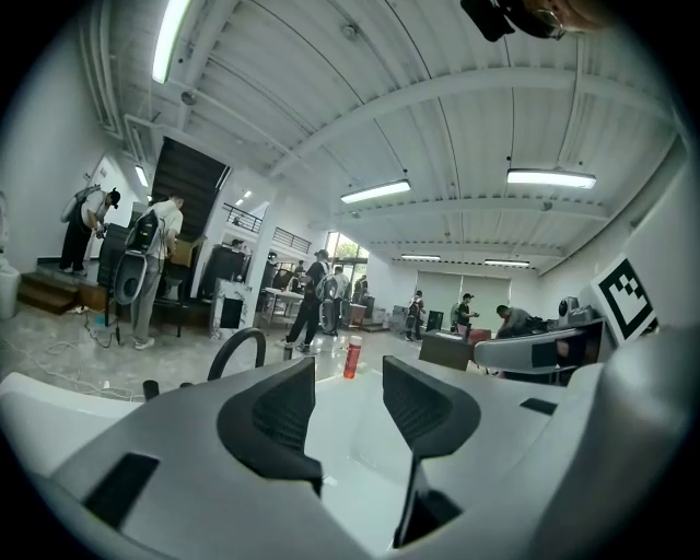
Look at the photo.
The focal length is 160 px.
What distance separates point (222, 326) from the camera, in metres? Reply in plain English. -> Depth: 2.69 meters.
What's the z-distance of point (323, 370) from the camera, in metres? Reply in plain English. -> It's 2.73 meters away.
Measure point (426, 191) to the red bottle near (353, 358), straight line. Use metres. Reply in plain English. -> Estimated: 4.02 meters.
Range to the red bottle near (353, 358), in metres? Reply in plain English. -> Looks like 1.08 meters.
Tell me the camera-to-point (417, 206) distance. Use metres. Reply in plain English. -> Roughly 4.04 meters.
